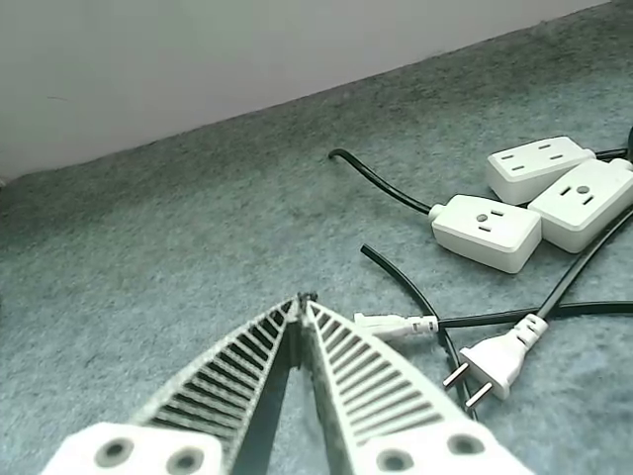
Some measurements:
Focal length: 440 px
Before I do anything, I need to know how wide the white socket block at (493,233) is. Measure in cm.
A gripper closing on the white socket block at (493,233) needs an opening of about 3.3 centimetres.
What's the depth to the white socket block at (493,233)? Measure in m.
The distance from the camera to the white socket block at (493,233) is 0.223 metres.
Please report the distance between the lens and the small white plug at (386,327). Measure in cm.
The estimated depth of the small white plug at (386,327) from the camera is 20.9 centimetres.
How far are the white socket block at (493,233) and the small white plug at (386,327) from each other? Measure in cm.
A straight line from the white socket block at (493,233) to the small white plug at (386,327) would be 7.2 centimetres long.
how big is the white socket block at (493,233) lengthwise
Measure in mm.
Taking its longest dimension, the white socket block at (493,233) measures about 56 millimetres.
